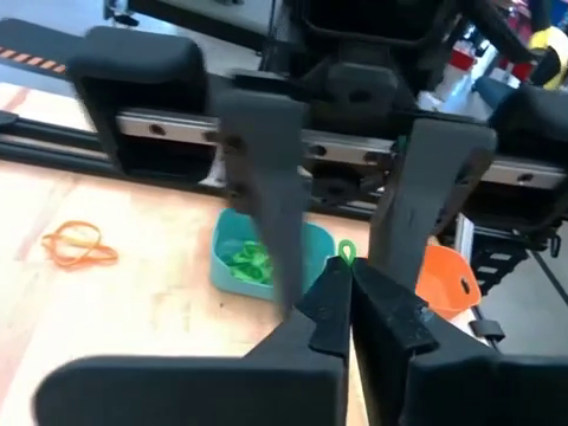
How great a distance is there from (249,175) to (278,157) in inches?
0.51

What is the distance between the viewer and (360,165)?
15.6 centimetres

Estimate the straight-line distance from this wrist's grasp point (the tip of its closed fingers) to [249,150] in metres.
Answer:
0.053

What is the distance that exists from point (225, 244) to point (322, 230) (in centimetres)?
13.1

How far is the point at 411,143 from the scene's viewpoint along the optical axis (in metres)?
0.123

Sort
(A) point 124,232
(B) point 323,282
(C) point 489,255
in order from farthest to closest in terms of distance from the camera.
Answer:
(C) point 489,255 → (A) point 124,232 → (B) point 323,282

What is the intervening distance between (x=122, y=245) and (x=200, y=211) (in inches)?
4.70

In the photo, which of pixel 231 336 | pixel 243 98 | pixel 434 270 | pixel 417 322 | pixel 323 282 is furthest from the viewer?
pixel 434 270

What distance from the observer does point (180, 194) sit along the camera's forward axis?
1.891ft

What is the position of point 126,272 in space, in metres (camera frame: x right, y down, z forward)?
(-0.181, 0.069, 0.456)

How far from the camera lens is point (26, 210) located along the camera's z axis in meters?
0.478

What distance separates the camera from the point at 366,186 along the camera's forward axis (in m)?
0.170

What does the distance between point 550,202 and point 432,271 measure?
1.541 feet

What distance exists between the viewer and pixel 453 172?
4.87 inches

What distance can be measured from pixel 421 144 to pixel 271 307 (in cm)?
38.6

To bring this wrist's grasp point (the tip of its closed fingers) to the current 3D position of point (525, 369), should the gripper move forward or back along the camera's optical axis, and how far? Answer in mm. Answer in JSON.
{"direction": "back", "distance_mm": 75}

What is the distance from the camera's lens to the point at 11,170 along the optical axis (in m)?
0.515

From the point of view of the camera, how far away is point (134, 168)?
16.3 cm

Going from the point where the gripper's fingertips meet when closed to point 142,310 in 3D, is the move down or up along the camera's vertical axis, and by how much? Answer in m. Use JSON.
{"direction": "down", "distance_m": 0.086}

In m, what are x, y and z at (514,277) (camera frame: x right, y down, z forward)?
(1.333, 0.374, 2.110)

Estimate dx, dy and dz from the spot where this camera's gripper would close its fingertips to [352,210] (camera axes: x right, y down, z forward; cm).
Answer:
(9.8, -2.5, 54.1)

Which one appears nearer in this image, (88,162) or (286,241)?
(286,241)

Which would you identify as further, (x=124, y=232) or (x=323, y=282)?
(x=124, y=232)

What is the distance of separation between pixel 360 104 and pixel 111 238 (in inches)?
16.84

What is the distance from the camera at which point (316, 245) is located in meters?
0.527

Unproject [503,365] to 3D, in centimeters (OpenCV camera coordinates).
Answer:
(2.1, 1.4, 3.4)

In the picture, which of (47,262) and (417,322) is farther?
(47,262)
